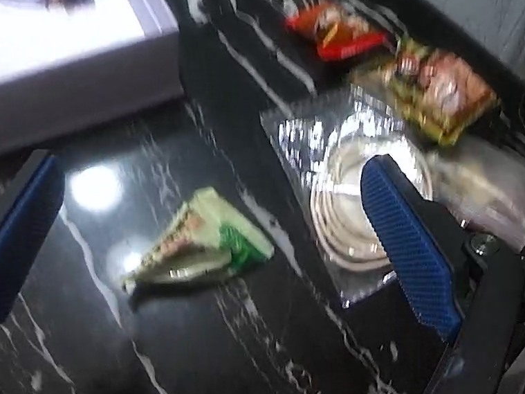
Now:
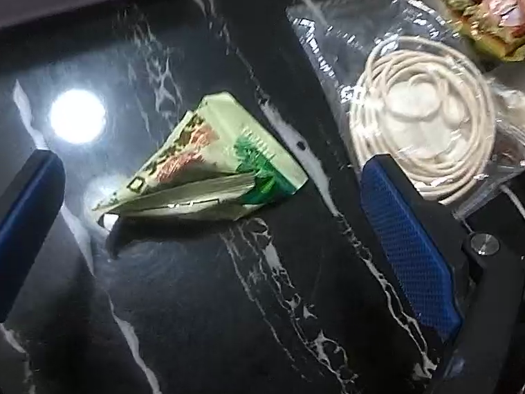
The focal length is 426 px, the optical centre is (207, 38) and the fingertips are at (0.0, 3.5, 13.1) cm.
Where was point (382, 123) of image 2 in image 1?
[336, 203]
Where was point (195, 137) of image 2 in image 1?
[187, 224]
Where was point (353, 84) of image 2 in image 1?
[313, 173]
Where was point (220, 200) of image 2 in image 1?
[208, 269]
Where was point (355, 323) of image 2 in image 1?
[317, 353]
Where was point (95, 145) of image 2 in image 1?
[116, 232]
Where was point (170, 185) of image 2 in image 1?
[171, 259]
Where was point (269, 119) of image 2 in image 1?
[246, 205]
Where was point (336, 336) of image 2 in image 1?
[302, 364]
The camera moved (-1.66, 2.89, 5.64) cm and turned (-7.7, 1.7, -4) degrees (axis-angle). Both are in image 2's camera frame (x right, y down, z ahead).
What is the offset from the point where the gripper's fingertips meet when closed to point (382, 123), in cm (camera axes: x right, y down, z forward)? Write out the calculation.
In image 1: (336, 203)
Lens distortion: large, but it has little effect on this depth
Corrected for the turn = (336, 203) rotated by (7.7, -1.7, 4) degrees = (308, 147)
Shift in x = 308 - 382 = -74 px
Pixels from centre = 308 - 207 = 101 px
Depth = (focal length * move right - pixels from centre * move ahead) / shift = (426 * (-1.66) - 101 * 5.64) / (-74) = (-707.16 - 569.64) / (-74) = -1276.8 / (-74) = 17.3 cm
Right of the camera ≈ 7.7 cm
Down from the camera ≈ 3.7 cm
From the fingertips = (right, down, depth) - fingertips = (7.7, 3.7, 17.3) - (0.0, 3.5, 13.1) = (7.7, 0.2, 4.2) cm
Between the fingers? no
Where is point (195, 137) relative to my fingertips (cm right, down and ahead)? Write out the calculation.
In image 1: (187, 224)
Lens distortion: large, but it has little effect on this depth
Corrected for the turn = (187, 224) rotated by (7.7, -1.7, 4) degrees = (165, 157)
Shift in x = 165 - 195 = -30 px
Pixels from centre = 165 - 207 = -42 px
Depth = (focal length * move right - pixels from centre * move ahead) / shift = (426 * (-1.66) - (-42) * 5.64) / (-30) = (-707.16 - (-236.88)) / (-30) = -470.28 / (-30) = 15.7 cm
Right of the camera = (x - centre x) * depth / focal length = (195 - 207) * 15.7 / 426 = -0.4 cm
Down from the camera = (y - centre y) * depth / focal length = (137 - 38) * 15.7 / 426 = 3.6 cm
From the fingertips = (right, down, depth) - fingertips = (-0.4, 3.6, 15.7) - (0.0, 3.5, 13.1) = (-0.4, 0.1, 2.6) cm
Between the fingers? no
